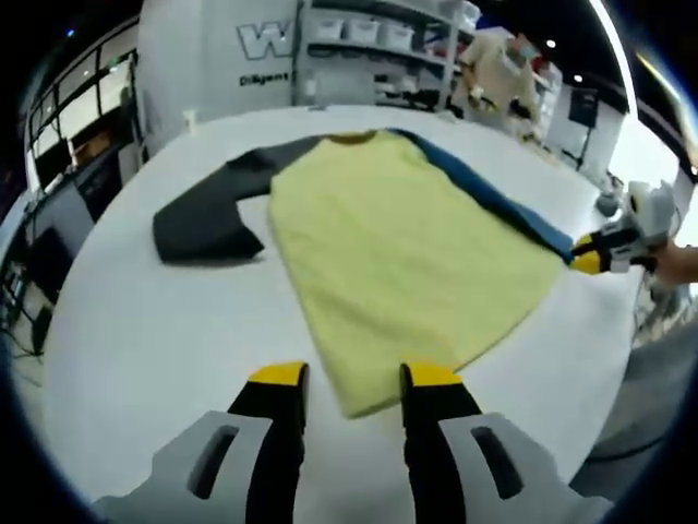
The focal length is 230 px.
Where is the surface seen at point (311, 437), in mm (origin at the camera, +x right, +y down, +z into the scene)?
(-26, 106, 109)

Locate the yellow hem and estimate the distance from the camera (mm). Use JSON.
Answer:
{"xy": [351, 402], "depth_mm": 128}

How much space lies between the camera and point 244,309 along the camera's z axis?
6.79 inches

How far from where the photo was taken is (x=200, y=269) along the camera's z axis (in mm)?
197

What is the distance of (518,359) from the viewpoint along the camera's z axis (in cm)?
15.4

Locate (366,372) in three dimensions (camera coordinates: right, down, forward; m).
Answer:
(0.009, 0.074, 0.143)

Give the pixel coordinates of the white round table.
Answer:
(142, 360)

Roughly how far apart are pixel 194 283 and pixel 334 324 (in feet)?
0.463

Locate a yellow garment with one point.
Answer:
(404, 251)

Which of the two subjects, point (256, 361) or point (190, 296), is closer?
point (256, 361)

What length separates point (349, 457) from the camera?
3.98 inches

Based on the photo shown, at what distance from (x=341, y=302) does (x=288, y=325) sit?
4.6 centimetres

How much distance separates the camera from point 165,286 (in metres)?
0.174

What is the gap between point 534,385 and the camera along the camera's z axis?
5.22 inches

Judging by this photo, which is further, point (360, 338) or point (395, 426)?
point (360, 338)

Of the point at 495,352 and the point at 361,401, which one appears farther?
the point at 495,352

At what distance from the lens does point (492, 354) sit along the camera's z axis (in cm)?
15.9

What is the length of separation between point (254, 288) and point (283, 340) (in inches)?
2.27

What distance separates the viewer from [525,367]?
14.7cm

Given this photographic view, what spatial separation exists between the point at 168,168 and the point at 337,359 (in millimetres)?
602
